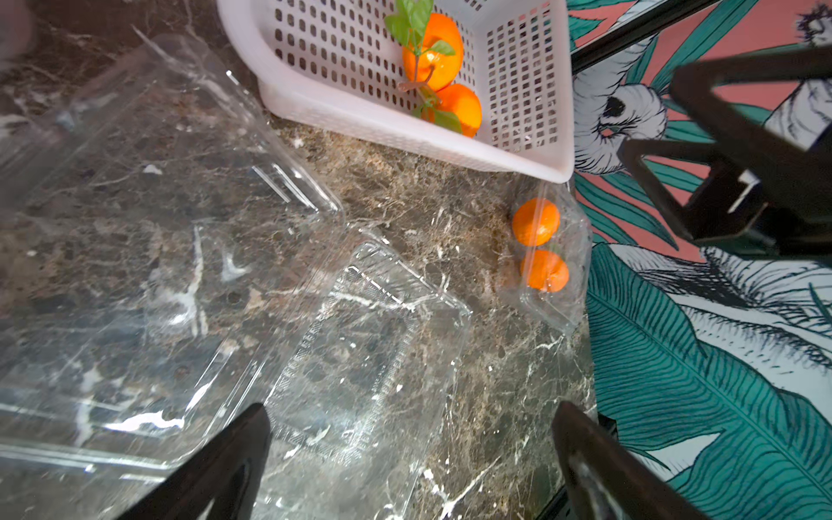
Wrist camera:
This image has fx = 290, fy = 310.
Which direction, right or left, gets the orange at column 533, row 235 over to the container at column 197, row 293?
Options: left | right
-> left
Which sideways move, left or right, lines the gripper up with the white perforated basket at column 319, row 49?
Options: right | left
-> left
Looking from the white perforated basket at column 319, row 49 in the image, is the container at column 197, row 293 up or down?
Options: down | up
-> down
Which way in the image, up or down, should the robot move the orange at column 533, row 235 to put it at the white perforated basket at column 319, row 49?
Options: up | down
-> up
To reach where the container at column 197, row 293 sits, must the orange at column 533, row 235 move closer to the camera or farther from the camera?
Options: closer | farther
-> closer
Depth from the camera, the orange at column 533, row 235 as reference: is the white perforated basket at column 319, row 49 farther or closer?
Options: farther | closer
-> closer
